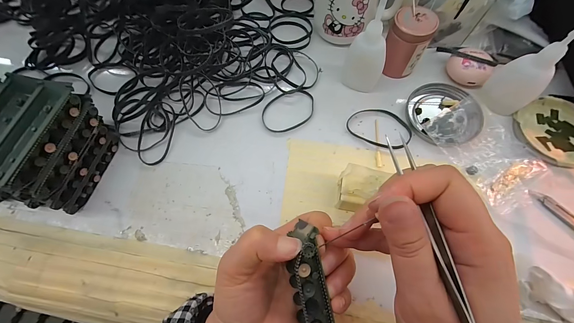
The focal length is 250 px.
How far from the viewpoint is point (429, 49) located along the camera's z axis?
33.1cm

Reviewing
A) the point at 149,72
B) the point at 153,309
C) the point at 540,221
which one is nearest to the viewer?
the point at 153,309

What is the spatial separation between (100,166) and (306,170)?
227 mm

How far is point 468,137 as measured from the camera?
272 mm

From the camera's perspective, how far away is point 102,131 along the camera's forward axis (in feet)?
0.890

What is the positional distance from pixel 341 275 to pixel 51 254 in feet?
0.889

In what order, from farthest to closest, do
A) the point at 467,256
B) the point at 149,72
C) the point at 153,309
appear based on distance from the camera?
the point at 149,72 → the point at 153,309 → the point at 467,256

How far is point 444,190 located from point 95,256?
0.971 ft

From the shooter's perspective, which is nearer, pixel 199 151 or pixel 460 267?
pixel 460 267

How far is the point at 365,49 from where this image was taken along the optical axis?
26.2cm

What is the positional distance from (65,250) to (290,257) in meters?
0.235

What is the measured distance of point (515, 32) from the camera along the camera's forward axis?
31.6 centimetres

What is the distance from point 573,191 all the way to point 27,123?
523 millimetres

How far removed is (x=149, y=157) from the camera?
287 millimetres

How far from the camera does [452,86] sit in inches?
11.65

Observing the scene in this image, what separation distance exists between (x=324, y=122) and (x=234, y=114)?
10.8 cm

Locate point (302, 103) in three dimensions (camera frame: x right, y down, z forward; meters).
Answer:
(0.019, -0.069, 0.305)

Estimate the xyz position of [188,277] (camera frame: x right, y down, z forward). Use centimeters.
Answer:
(-9.1, 10.7, 23.3)

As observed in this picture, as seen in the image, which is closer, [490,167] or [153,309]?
[153,309]

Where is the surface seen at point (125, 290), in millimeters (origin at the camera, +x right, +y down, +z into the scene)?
(-145, 115, 227)

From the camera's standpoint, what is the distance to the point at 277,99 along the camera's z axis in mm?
307

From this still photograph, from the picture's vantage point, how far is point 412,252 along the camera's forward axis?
0.124 m

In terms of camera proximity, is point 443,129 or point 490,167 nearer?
point 490,167
